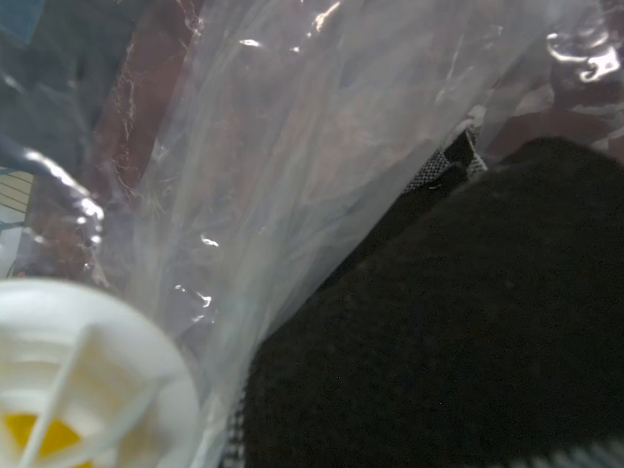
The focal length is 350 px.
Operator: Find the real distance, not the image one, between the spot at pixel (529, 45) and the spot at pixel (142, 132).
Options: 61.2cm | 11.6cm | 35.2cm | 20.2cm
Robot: 35.2cm
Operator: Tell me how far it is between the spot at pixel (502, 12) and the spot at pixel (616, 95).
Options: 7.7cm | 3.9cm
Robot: 7.7cm
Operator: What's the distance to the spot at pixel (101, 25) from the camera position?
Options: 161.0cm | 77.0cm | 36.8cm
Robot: 36.8cm
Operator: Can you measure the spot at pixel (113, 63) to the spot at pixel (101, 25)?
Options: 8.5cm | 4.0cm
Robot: 4.0cm
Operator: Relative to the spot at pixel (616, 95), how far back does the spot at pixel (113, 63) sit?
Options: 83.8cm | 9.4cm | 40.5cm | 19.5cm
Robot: 19.5cm
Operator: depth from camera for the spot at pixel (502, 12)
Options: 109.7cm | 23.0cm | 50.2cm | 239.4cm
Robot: 23.0cm
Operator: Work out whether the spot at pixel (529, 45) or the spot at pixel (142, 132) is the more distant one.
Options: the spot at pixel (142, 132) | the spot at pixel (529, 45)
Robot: the spot at pixel (142, 132)
